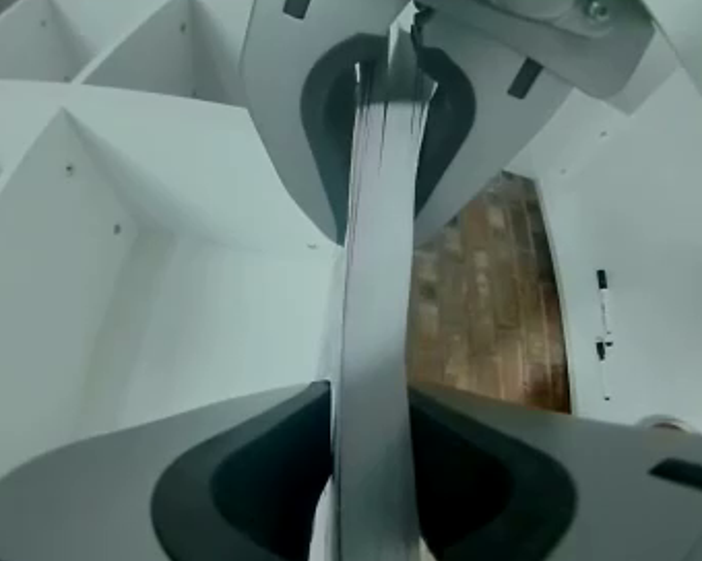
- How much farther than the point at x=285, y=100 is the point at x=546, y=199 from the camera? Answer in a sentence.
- The point at x=546, y=199 sits 50.4 centimeters further back.
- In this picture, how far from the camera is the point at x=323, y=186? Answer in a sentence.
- I'd estimate 11.8 centimeters.
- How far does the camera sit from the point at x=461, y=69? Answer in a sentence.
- The depth is 8.4 centimeters.
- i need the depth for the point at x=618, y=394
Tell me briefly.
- Estimated at 44.3 centimeters.
